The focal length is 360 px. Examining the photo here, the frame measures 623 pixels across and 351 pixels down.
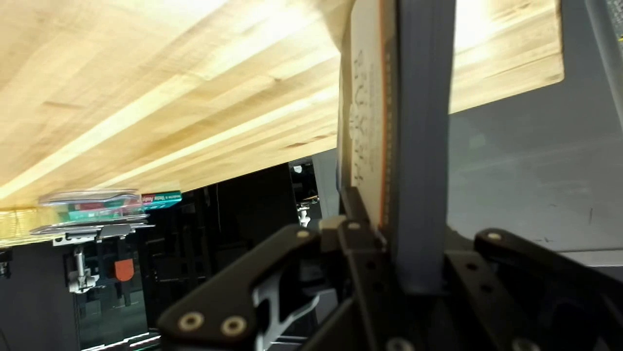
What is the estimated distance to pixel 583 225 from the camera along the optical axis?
991 millimetres

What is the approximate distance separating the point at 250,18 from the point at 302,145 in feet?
1.201

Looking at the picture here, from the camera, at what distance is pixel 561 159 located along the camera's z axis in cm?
102.7

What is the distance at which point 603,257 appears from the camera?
0.960 meters

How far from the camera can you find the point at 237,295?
9.2 cm

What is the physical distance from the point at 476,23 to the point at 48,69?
277 mm

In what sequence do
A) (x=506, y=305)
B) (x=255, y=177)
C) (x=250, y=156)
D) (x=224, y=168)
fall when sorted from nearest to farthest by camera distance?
1. (x=506, y=305)
2. (x=250, y=156)
3. (x=224, y=168)
4. (x=255, y=177)

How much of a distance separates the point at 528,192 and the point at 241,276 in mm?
1188

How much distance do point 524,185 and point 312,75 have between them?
1.028m

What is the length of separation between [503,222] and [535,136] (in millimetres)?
277

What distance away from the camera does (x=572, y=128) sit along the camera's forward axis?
1.015 m

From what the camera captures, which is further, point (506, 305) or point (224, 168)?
point (224, 168)

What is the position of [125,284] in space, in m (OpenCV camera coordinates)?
(-2.535, 1.490, 4.873)

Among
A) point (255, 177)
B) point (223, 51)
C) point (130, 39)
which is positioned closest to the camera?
point (130, 39)

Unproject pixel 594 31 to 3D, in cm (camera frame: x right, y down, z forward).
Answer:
(78.8, -40.0, 99.7)

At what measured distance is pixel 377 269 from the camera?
97 millimetres

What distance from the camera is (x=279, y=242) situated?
11.5cm

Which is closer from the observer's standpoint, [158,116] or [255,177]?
[158,116]

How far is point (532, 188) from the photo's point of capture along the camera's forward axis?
1.071 meters

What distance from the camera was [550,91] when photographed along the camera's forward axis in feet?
3.460

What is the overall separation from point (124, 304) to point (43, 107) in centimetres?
541.2

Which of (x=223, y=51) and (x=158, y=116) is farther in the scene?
(x=158, y=116)

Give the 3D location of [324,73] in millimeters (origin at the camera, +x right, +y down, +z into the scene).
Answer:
(10, -84, 293)
